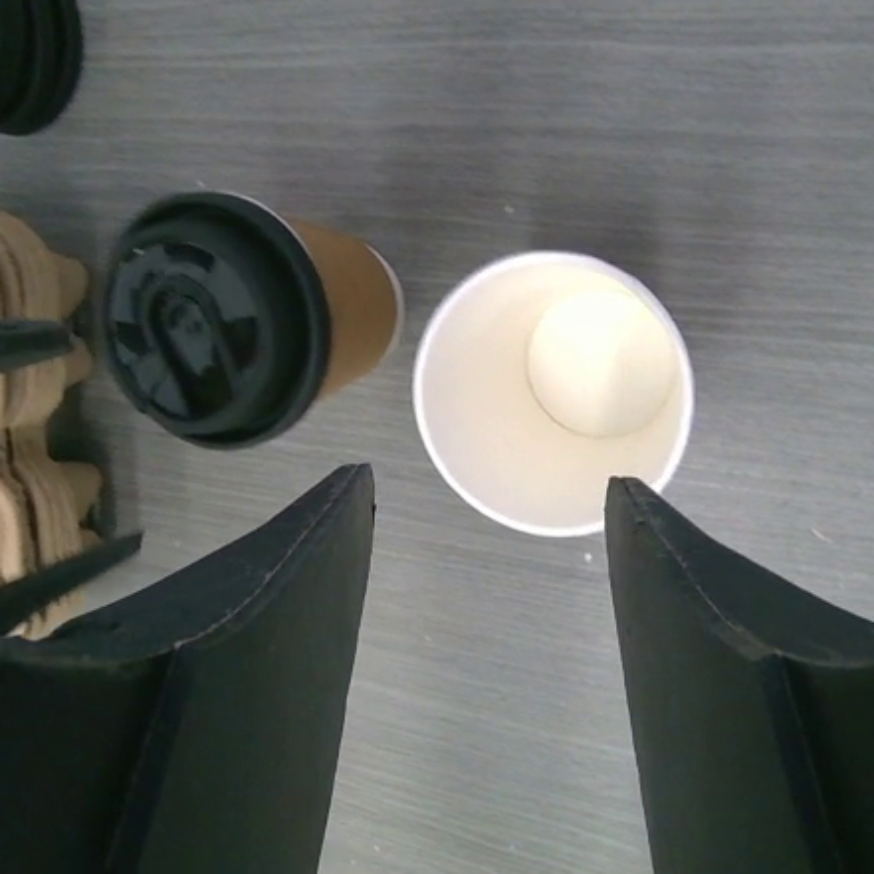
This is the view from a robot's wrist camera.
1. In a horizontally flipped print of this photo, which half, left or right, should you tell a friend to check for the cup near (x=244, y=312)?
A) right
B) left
A
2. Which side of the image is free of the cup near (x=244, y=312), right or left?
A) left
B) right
B
